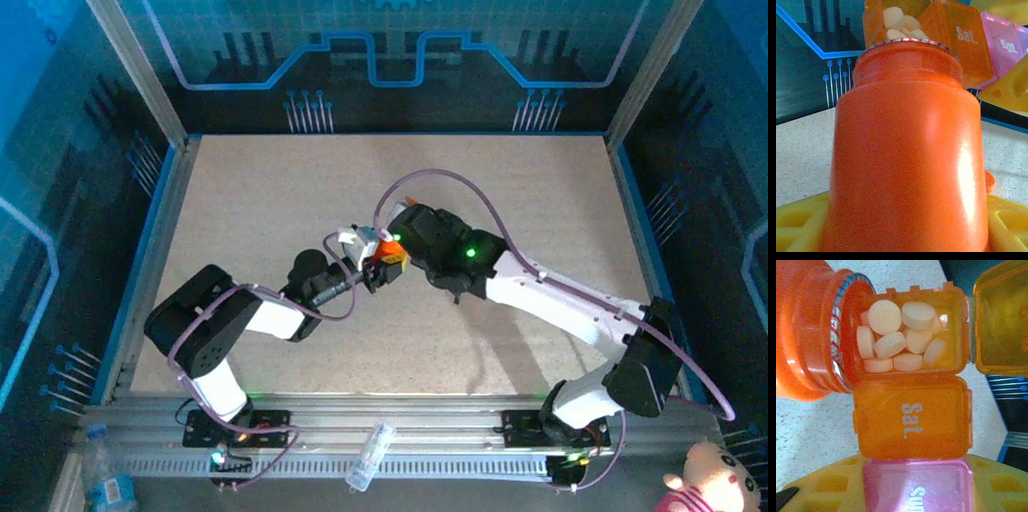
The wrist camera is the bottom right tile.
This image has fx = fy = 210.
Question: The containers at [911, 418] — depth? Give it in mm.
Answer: 69 mm

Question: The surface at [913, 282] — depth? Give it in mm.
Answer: 415 mm

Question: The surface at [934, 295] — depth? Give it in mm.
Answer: 67 mm

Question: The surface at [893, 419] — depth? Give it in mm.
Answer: 70 mm

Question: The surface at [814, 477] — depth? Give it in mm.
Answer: 70 mm

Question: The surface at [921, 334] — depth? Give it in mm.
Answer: 68 mm

